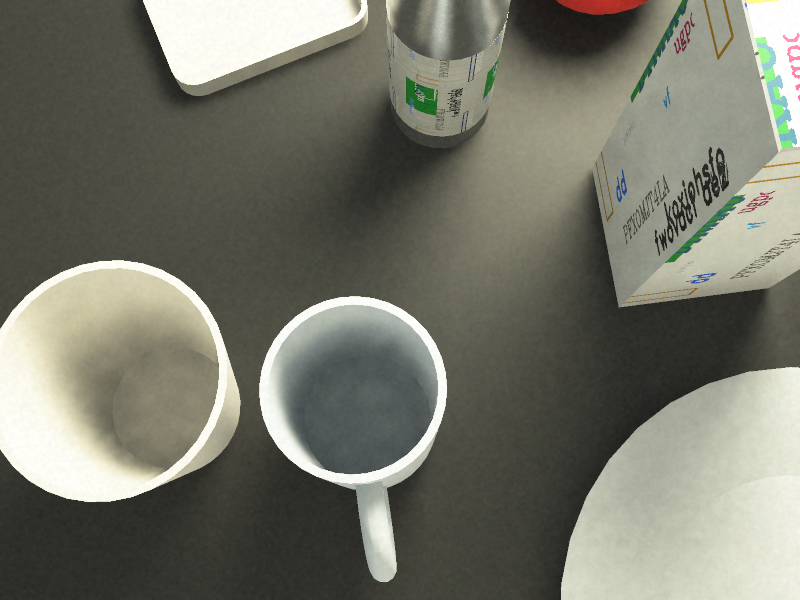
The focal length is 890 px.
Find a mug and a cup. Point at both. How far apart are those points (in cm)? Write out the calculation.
Mug: pixel (356, 404), depth ≈ 42.0 cm
Cup: pixel (113, 383), depth ≈ 41.8 cm
Difference across the image ≈ 11.4 cm
Depth difference = 42.0 - 41.8 = 0.2 cm
Total distance = √(difference across the image² + depth difference²) = √(11.4² + 0.2²) = 11.4 cm
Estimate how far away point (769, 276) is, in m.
0.408
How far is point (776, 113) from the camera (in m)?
0.248
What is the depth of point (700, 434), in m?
0.405
